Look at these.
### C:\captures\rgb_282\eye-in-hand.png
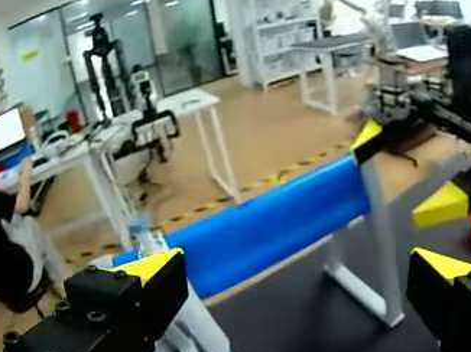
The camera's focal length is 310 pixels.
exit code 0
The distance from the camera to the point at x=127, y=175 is 296 cm.
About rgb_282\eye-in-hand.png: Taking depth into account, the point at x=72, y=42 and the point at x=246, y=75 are 328 cm apart.
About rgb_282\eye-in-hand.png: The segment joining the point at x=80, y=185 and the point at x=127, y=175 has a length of 62 cm.
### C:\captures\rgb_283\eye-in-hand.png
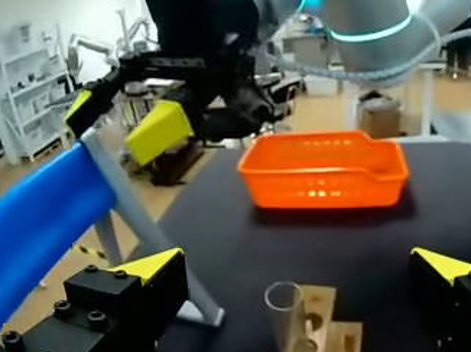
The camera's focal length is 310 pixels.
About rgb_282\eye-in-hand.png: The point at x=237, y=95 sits 450 cm from the camera.
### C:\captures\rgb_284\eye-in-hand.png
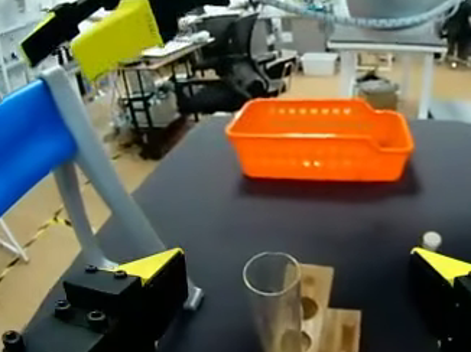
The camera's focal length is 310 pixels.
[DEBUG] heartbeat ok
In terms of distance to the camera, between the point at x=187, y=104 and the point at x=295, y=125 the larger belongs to the point at x=187, y=104.
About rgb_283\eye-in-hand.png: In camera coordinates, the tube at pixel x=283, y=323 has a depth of 16 cm.
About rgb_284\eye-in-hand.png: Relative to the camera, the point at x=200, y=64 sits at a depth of 298 cm.
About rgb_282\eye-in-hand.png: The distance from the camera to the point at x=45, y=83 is 464 cm.
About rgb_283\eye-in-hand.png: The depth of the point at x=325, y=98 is 342 cm.
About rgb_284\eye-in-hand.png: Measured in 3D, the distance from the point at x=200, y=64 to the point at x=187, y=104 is 138 cm.
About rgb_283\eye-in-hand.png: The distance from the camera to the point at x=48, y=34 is 390 cm.
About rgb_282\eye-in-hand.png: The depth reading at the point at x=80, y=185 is 302 cm.
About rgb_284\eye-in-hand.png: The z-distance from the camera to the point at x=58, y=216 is 185 cm.
